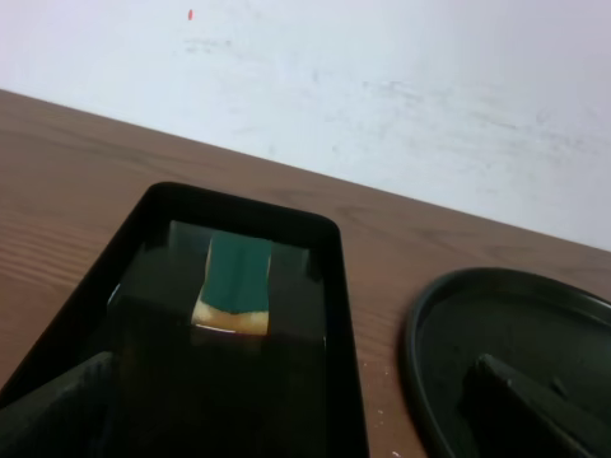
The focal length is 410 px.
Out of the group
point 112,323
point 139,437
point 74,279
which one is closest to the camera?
point 139,437

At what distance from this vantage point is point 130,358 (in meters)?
0.274

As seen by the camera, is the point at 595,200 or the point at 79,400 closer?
the point at 79,400

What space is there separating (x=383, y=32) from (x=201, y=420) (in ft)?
1.566

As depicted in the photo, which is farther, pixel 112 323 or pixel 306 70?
pixel 306 70

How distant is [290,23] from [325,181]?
0.213 meters

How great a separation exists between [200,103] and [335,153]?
204 mm

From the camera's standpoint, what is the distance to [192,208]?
415 mm

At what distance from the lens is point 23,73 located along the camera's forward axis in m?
0.573

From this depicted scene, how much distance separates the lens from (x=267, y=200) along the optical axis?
20.17 inches

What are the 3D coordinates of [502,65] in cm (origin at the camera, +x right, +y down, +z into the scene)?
(24.8, -20.7, 52.7)

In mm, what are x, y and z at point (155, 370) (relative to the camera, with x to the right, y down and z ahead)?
(-100, 94, 271)

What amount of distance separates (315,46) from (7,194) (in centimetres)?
38.8

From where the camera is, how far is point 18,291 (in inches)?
11.71

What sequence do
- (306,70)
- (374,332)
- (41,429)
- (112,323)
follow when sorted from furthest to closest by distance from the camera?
(306,70), (374,332), (112,323), (41,429)

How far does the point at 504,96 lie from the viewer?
546mm

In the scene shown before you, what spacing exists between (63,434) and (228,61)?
54.4 centimetres

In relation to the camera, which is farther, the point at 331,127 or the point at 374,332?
the point at 331,127

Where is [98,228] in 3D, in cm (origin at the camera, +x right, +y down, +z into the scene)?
(-19.6, -0.1, 38.4)

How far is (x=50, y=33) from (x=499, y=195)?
2.204ft

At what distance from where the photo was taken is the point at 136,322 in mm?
300

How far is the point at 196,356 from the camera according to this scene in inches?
11.34

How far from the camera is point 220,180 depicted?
525 mm
